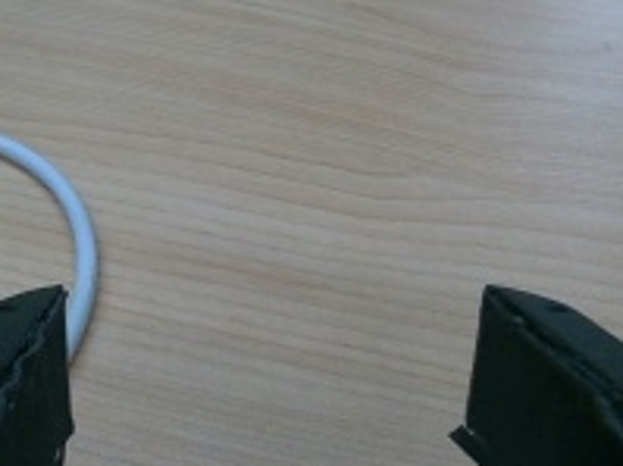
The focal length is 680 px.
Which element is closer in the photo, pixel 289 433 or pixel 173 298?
pixel 289 433

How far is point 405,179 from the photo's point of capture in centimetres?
21.5

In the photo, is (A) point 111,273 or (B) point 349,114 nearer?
(A) point 111,273

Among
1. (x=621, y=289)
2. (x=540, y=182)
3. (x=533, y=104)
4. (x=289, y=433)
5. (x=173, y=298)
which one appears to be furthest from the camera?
(x=533, y=104)

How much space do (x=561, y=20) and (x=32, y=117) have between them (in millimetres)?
205

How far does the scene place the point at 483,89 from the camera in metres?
0.252

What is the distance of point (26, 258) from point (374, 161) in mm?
109

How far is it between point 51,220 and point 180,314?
50mm

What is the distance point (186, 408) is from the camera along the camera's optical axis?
15.3cm

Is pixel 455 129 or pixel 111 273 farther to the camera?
pixel 455 129

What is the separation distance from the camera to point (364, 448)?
152mm

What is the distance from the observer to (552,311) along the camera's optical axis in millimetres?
94

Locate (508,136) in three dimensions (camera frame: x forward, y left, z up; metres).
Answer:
(0.235, -0.062, 0.031)

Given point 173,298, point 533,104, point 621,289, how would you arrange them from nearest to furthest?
point 173,298
point 621,289
point 533,104

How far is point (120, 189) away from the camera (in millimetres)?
198

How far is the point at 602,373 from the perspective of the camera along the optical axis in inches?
3.08

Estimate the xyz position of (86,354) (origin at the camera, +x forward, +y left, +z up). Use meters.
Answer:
(0.159, 0.055, -0.030)

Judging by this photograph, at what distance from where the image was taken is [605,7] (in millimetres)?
299

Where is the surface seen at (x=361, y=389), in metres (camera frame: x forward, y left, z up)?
(0.163, -0.011, -0.037)

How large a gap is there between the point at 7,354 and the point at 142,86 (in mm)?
175

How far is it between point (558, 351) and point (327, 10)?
219 mm

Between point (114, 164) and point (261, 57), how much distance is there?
0.247ft

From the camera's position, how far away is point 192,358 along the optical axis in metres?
0.162
